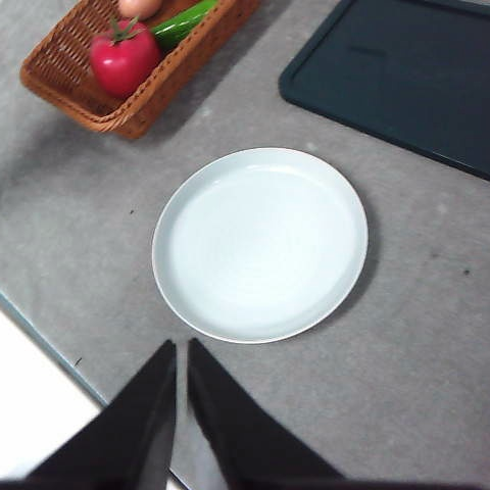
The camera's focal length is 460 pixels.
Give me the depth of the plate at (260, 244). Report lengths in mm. I'd say 406 mm.
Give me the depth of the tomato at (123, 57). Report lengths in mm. I'd say 464 mm.
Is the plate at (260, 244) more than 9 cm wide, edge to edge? yes
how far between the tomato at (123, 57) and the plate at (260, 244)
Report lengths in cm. I get 23.5 cm.
